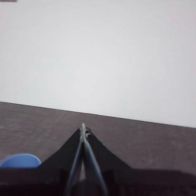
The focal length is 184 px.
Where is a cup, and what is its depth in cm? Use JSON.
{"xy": [18, 160], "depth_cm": 37.3}
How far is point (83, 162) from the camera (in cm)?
12.0
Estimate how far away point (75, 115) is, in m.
0.817
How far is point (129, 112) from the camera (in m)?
0.788
